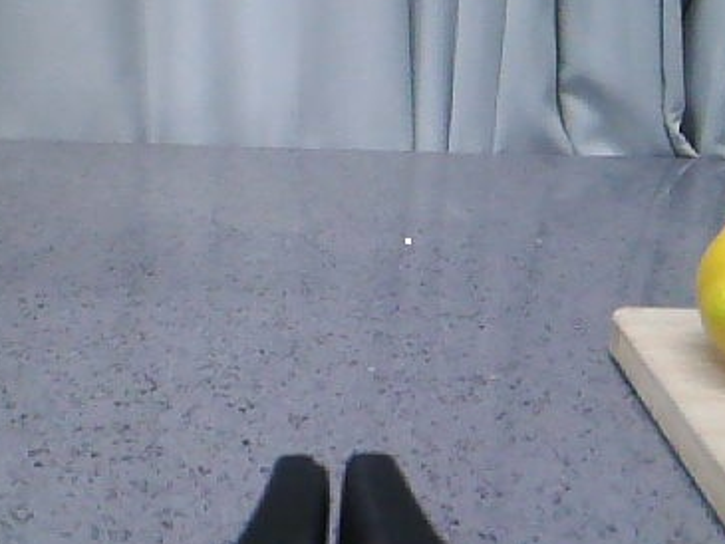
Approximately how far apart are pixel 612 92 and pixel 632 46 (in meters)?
0.036

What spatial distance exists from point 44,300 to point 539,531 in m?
0.247

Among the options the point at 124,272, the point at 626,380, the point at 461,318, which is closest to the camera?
the point at 626,380

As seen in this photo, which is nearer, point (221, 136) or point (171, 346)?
point (171, 346)

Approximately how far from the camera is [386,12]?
0.679m

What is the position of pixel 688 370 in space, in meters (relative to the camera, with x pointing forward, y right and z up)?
(0.349, 0.114, -0.034)

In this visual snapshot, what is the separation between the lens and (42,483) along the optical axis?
300 millimetres

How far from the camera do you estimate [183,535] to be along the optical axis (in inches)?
10.99

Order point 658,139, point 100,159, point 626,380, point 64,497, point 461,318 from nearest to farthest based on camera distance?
point 64,497, point 626,380, point 461,318, point 100,159, point 658,139

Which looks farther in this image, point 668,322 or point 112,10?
point 112,10

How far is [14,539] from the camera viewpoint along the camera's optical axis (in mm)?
275

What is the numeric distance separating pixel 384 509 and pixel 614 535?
0.211 m

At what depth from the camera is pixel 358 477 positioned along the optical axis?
0.106 meters

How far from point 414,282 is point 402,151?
257 mm

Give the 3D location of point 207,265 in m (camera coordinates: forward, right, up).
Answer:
(0.480, -0.076, 0.003)

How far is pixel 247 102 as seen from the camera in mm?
704

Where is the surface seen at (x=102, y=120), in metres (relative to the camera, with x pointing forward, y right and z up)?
(0.701, -0.188, 0.110)

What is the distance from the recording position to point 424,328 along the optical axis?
419 millimetres

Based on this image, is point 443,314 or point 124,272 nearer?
point 443,314

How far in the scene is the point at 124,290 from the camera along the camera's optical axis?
0.446m

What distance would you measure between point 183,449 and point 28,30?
1.484ft

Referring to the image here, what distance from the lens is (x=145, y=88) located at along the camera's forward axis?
0.699 m

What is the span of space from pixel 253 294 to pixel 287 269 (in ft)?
0.117
